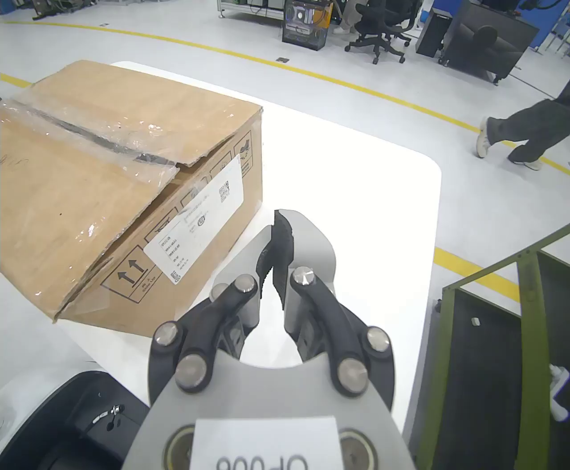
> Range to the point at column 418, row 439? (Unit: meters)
The point at column 418, row 439 sits 0.654 meters from the camera.
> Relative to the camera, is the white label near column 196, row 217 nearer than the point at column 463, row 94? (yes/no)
Yes
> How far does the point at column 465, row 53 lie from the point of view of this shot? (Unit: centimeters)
The point at column 465, row 53 sits 235.7 centimeters from the camera.
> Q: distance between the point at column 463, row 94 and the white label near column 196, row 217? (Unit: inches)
In the real scene, the point at column 463, row 94 and the white label near column 196, row 217 are separated by 125.3 inches, point to point.
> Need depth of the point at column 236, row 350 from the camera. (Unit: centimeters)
In this image, the depth of the point at column 236, row 350 is roughly 8.5 centimeters.
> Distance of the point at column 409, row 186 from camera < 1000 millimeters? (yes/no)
Yes
